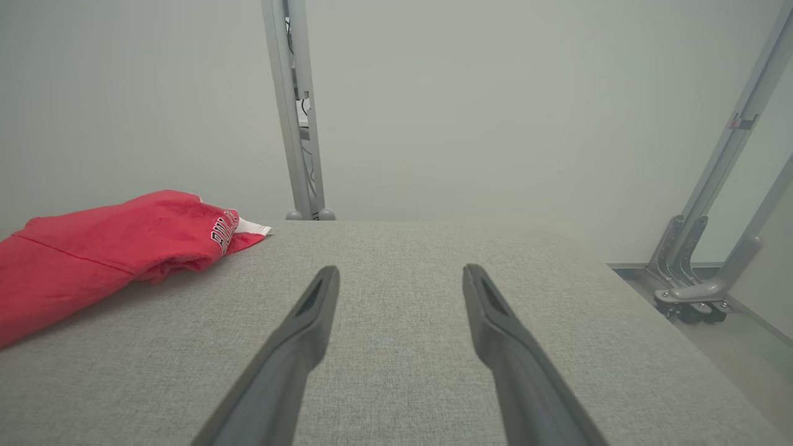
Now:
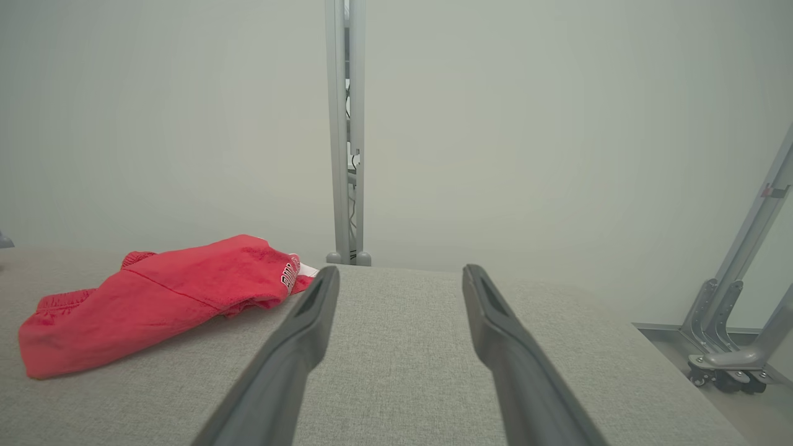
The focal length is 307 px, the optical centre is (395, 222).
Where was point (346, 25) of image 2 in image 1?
out of view
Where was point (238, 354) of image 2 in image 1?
[162, 322]
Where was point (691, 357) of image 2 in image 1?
[657, 292]
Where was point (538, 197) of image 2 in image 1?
[507, 140]
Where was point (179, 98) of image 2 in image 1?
[95, 45]
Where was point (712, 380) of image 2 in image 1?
[677, 313]
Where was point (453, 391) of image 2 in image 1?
[409, 342]
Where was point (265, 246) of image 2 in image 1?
[190, 200]
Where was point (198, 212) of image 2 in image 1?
[139, 177]
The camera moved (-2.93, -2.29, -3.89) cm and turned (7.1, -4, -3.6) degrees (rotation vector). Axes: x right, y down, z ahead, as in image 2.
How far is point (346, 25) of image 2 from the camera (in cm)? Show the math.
In image 1: out of view, so can't triangulate
Depth by eye ≈ 60.6 cm
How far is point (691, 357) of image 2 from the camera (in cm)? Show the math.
In image 1: (657, 292)
Lens distortion: too large to triangulate
Depth by eye ≈ 72.9 cm
